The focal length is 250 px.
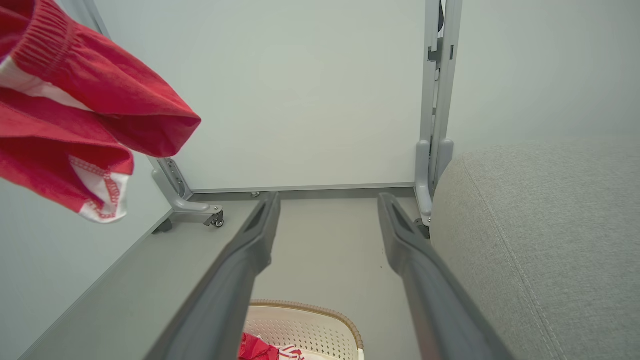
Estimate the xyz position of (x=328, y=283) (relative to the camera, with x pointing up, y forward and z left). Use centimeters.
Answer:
(-28.6, 67.4, -2.5)

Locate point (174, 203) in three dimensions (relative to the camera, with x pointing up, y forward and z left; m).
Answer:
(-0.094, 0.952, 0.563)

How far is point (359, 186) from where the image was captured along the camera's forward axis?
2.997ft

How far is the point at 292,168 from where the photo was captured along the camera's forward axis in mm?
923

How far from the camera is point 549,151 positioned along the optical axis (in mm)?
402

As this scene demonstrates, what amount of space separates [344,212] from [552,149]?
613 millimetres

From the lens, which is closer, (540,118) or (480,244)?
(480,244)

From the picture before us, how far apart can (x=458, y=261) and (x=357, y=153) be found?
52.0 cm

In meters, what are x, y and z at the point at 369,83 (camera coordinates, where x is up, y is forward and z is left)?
(0.280, 0.715, -0.146)

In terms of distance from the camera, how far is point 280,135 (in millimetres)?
859

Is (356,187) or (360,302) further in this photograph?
(356,187)

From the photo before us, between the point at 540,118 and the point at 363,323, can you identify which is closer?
the point at 363,323

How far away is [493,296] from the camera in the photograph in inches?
11.22

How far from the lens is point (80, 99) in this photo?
142 mm

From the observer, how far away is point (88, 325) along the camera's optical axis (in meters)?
0.687

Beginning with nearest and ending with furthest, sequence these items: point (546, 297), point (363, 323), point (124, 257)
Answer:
point (546, 297) < point (363, 323) < point (124, 257)

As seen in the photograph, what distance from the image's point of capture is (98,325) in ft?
2.239

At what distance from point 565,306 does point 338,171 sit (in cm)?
70.7

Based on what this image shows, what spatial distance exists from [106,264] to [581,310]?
1046mm

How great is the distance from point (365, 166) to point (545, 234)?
1.963 ft

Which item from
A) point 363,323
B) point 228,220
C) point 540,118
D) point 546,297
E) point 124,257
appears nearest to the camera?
point 546,297

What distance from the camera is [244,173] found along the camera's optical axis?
97.9 cm

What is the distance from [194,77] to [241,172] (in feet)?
1.210
